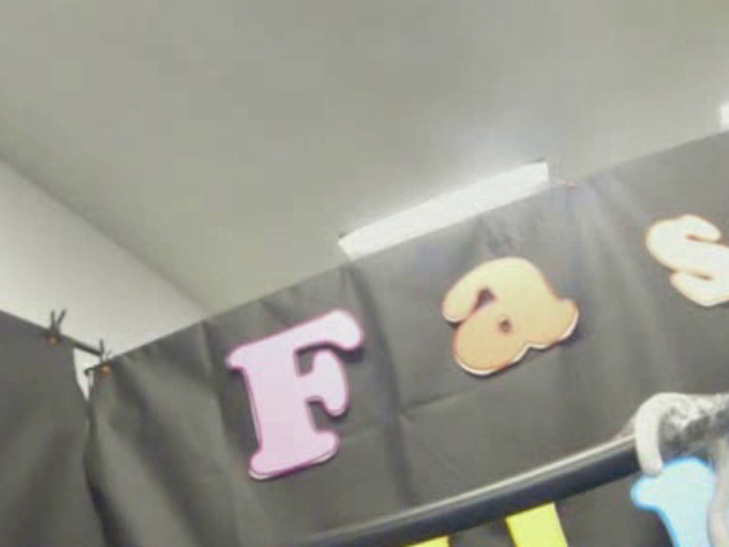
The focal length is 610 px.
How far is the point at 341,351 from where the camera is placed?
1.140 m

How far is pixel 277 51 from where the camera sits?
2.264 metres

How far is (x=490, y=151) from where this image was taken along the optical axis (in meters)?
2.978

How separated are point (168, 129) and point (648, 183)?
195.5 cm

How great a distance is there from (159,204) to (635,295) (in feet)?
7.581

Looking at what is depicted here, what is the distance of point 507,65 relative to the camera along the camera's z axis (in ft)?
8.348

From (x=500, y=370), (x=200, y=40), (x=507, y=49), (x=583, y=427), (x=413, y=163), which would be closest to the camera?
(x=583, y=427)

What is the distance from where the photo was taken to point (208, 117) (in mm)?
2441

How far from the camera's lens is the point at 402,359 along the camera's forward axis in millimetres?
1092

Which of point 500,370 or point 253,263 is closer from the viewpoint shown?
point 500,370

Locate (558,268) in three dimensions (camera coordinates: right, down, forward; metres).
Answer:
(0.369, -0.023, 1.106)

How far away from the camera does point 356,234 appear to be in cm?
322.9

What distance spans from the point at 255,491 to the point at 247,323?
0.435 m

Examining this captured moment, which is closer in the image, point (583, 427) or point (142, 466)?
point (583, 427)

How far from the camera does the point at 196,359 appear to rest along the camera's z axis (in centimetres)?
123.6

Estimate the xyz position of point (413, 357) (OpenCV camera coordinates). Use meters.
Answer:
(0.091, 0.169, 1.088)

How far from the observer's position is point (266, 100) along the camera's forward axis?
245.6 cm

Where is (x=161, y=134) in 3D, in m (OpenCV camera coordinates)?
(-0.826, -0.700, 2.427)

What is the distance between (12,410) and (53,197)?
1.762 m

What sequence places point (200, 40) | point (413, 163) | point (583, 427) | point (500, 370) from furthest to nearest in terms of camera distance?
1. point (413, 163)
2. point (200, 40)
3. point (500, 370)
4. point (583, 427)

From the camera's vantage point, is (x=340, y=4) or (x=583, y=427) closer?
(x=583, y=427)

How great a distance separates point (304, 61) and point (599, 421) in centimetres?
199.7

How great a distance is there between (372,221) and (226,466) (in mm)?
2356
